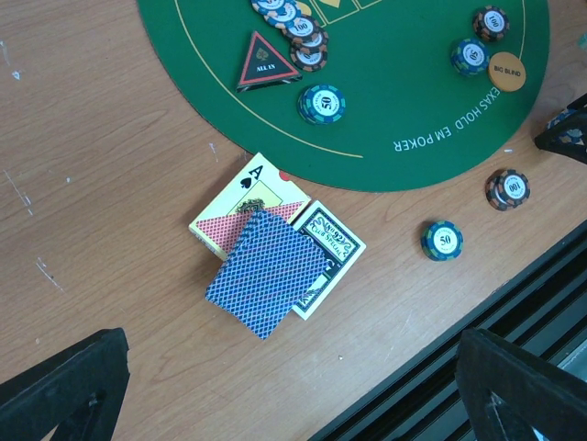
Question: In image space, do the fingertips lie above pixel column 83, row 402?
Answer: Yes.

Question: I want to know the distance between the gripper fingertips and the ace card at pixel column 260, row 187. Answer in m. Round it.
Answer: Approximately 0.24 m.

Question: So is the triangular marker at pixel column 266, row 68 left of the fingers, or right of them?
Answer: Pretty sure it's left.

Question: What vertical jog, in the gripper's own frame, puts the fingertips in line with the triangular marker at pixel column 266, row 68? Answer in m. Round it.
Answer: Move the gripper 0.06 m up.

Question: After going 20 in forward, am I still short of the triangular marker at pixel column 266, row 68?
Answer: no

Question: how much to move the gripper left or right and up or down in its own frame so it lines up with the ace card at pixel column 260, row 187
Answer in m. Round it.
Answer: You'd move 0.03 m left and 0.04 m down.

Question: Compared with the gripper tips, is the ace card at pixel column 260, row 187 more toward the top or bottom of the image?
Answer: The ace card at pixel column 260, row 187 is nearer the top of the image than the gripper tips.

